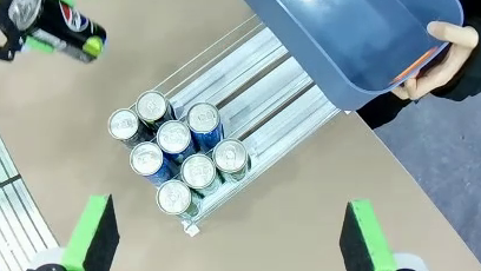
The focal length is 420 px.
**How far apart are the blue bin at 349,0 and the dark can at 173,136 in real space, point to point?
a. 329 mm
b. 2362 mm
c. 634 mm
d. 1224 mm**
a

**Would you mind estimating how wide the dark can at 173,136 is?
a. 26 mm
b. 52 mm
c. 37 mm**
b

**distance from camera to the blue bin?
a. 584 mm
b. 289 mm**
a

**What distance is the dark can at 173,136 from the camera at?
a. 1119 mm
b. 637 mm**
b

